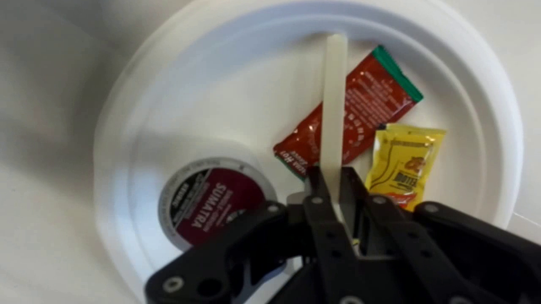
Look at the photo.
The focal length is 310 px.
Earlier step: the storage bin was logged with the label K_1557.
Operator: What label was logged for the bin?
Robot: K_1557
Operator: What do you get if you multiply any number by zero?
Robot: Any number multiplied by zero gives zero.
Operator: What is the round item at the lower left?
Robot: A coffee pod
Operator: distance the yellow packet located at [408, 162] and the point located at [335, 93]
Report lengths in centimeters. Reply in plain English.
Robot: Around 5.3 cm.
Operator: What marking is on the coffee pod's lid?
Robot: It has the word SUMATRA on a dark red background.
Operator: Need depth of the yellow packet located at [408, 162] from the camera. Report lengths in centimeters. Reply in plain English.
Robot: 16.2 cm from the camera.
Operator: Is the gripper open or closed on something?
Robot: It looks closed on a thin, pale stick.
